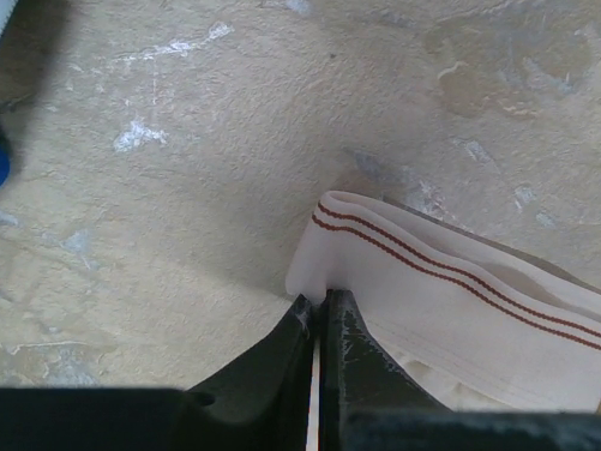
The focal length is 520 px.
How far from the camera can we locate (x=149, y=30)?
0.392 feet

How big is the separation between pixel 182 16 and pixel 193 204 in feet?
0.15

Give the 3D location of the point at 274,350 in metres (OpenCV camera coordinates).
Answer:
(-0.005, 0.024, 0.101)

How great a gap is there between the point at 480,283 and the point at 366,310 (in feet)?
0.11

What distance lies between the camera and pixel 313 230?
5.48 inches

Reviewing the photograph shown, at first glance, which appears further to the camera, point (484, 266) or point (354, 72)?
point (484, 266)

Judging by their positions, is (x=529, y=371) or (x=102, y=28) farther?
(x=529, y=371)

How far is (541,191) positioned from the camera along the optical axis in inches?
5.15

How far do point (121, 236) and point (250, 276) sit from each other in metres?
0.04

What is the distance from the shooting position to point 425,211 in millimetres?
136

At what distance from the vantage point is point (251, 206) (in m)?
0.14

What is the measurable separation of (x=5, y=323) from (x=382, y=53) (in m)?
0.14

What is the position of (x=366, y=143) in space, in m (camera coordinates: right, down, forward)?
(0.017, -0.021, 0.128)

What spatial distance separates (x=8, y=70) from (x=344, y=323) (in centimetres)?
9.8

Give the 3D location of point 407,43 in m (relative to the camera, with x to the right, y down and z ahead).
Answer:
(0.025, -0.042, 0.116)

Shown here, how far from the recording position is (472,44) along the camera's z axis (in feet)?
0.38

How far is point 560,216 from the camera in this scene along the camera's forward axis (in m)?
0.13

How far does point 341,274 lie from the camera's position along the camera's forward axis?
144mm

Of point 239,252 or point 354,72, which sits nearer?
point 354,72

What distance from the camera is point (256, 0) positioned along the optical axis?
0.11 meters

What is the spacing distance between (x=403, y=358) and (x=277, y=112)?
0.08 meters
